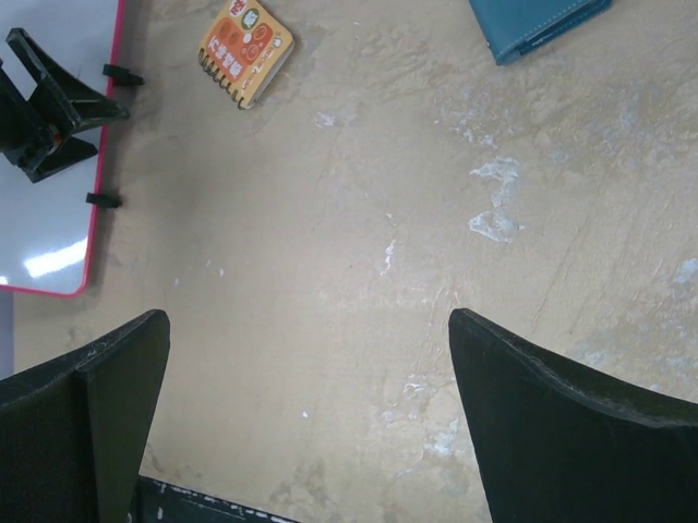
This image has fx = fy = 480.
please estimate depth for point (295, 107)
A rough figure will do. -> about 43cm
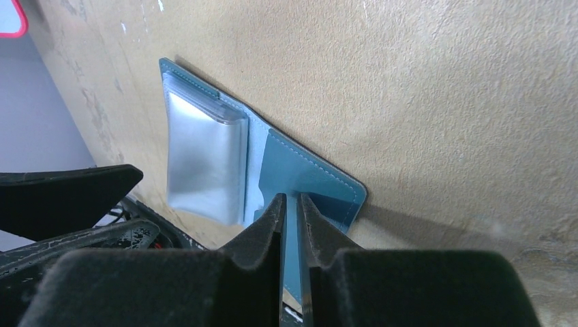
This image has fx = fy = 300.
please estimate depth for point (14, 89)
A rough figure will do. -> about 51cm
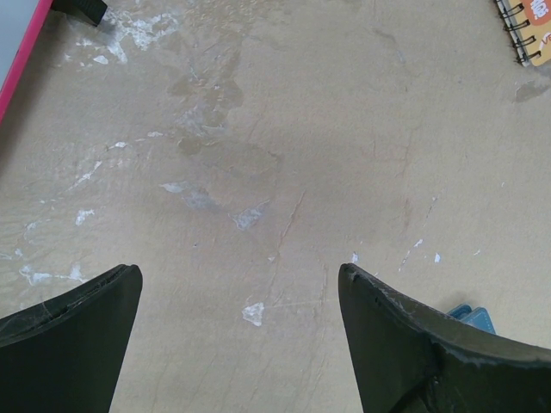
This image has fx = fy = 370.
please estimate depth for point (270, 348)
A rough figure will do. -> about 27cm
